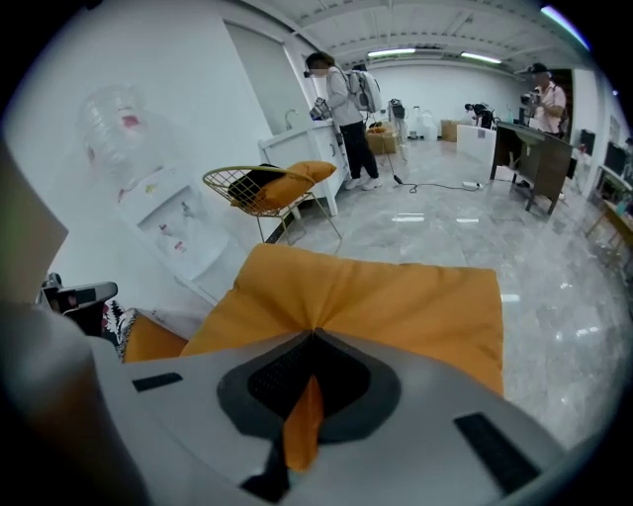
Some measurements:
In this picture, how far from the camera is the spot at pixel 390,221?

Close to 104.4 centimeters.

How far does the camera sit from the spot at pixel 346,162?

161.6 centimeters.

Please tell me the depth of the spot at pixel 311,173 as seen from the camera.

56.9 centimeters.

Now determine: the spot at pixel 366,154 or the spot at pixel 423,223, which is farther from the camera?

It's the spot at pixel 366,154.

